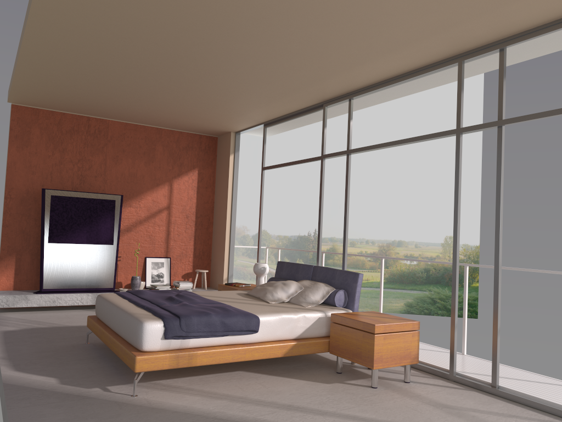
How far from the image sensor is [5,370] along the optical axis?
4.31 m

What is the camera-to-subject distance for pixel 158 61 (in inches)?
212

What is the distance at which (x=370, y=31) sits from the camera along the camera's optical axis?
4.36m

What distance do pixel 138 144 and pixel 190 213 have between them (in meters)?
1.55

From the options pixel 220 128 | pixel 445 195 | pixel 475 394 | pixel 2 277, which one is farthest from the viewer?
pixel 445 195

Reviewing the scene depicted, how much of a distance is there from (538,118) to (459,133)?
784 millimetres

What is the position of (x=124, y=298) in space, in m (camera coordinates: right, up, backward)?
(-1.62, -0.91, -5.06)

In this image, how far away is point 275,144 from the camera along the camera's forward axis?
26.0 metres

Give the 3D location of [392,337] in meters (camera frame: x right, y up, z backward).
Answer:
(1.00, -1.12, -4.34)

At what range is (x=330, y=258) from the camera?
83.1ft

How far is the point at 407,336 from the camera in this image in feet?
14.6

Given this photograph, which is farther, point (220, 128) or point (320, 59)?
point (220, 128)

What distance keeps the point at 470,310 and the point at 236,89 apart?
21.6 m

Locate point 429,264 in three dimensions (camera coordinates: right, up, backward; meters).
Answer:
(7.51, -2.68, -24.63)

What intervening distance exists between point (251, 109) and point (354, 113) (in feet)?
63.0

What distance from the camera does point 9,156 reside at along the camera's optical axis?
24.6 feet

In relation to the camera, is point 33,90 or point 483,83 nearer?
point 33,90

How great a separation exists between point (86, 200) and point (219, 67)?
11.7 ft

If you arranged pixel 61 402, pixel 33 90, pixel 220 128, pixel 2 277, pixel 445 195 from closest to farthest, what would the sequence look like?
pixel 61 402 → pixel 33 90 → pixel 2 277 → pixel 220 128 → pixel 445 195

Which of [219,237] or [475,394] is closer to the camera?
[475,394]

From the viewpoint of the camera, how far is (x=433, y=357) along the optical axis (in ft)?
17.1

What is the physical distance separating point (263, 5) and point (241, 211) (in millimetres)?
22275

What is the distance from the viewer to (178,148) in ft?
29.4
